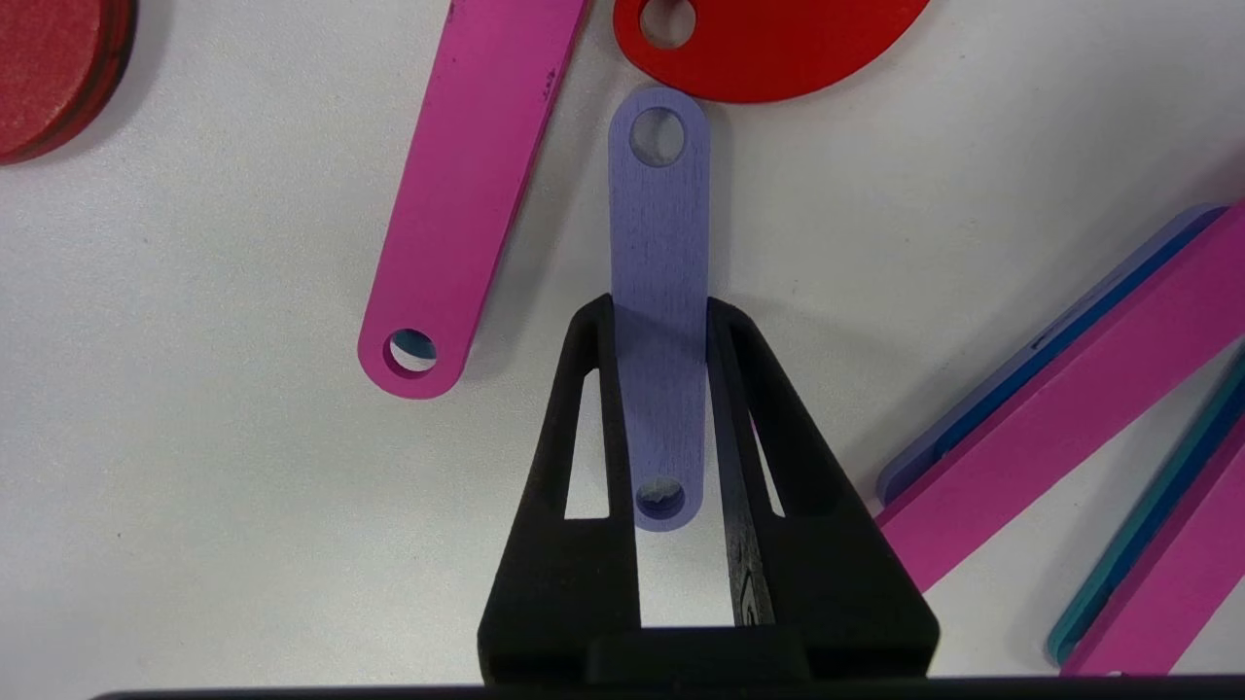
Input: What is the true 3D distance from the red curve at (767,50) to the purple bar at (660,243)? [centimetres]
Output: 3.7 centimeters
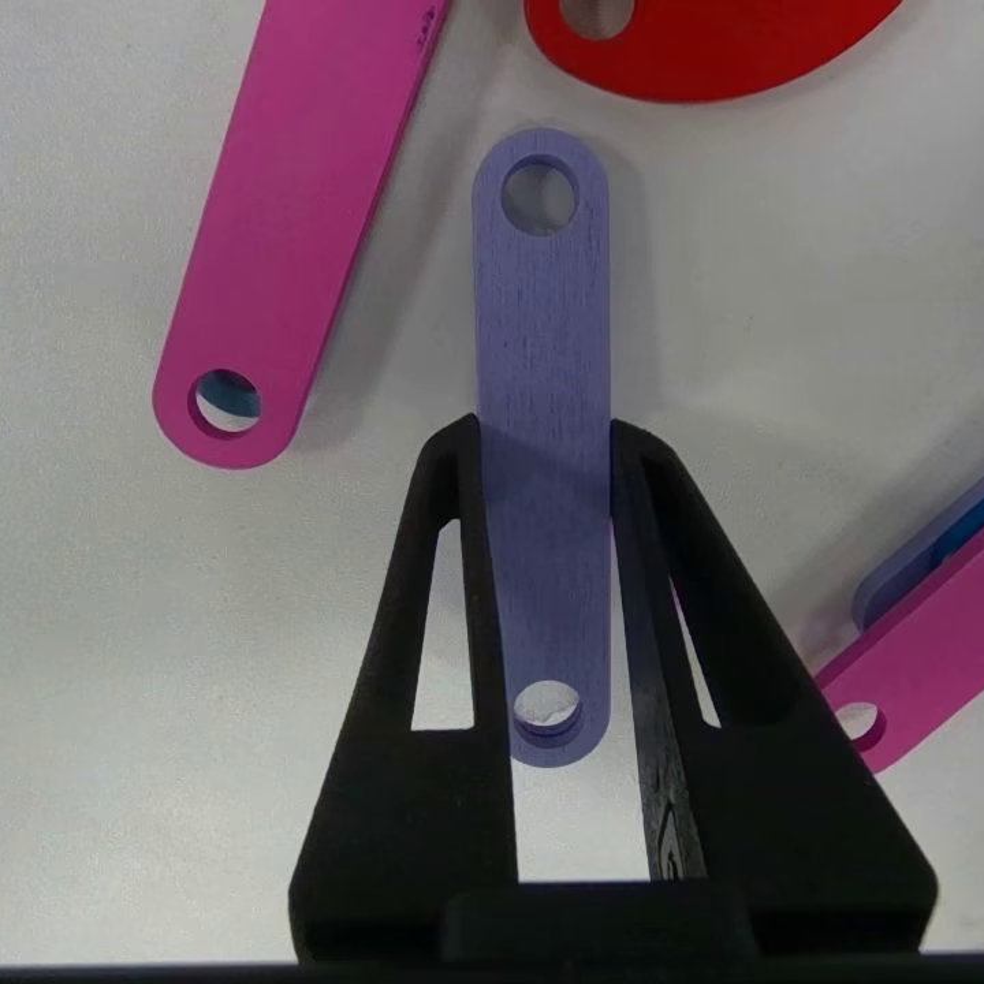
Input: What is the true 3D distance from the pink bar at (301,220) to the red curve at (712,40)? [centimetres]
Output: 5.7 centimeters
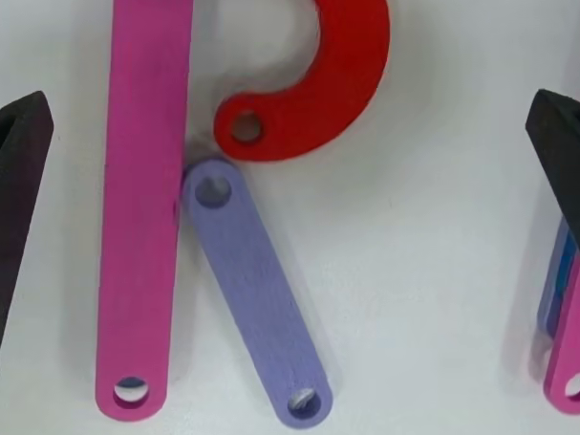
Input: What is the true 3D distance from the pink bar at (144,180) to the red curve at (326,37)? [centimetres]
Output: 6.1 centimeters
